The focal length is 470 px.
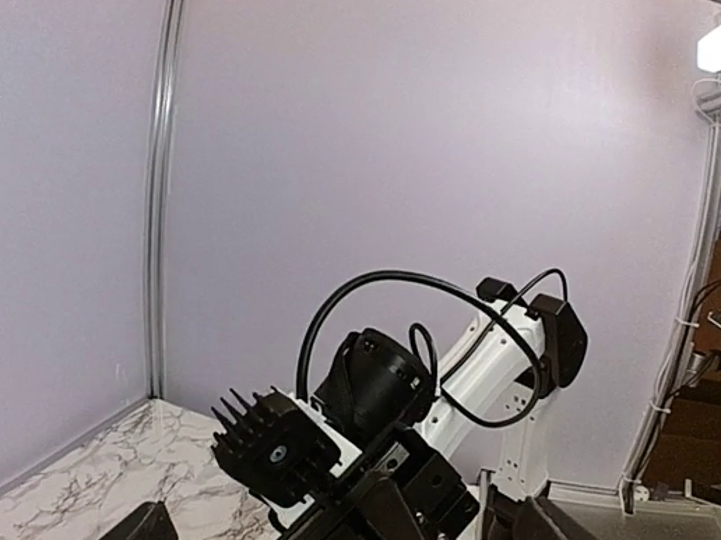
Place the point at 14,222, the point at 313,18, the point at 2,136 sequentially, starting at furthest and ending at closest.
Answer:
1. the point at 313,18
2. the point at 14,222
3. the point at 2,136

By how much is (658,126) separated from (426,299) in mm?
501

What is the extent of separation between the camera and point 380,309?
83.2 centimetres

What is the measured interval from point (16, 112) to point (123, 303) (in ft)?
1.475

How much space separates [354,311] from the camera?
84.6cm

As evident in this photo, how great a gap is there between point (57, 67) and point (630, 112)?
934mm

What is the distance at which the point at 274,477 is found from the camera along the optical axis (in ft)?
0.545

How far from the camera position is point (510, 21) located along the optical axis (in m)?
0.688

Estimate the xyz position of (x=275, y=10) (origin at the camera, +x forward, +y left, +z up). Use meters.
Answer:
(0.792, 0.155, 0.493)

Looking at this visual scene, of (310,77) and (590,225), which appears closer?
(590,225)

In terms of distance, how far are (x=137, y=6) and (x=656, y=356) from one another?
45.43 inches

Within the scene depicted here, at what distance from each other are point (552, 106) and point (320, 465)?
0.702m

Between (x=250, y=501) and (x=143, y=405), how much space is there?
1.235ft

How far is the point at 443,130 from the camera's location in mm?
752

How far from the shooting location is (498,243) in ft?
2.484

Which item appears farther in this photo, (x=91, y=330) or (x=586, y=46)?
(x=91, y=330)

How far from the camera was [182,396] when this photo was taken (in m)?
0.993

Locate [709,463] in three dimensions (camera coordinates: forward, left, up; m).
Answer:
(1.710, -1.689, -0.907)

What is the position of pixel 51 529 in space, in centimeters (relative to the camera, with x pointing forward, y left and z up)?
(50.5, 44.4, -37.3)

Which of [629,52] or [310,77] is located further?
[310,77]

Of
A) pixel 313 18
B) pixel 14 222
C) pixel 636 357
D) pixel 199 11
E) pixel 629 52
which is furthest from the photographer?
pixel 199 11

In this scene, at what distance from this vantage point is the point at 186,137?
0.885 m

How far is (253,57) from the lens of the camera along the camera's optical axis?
32.29 inches
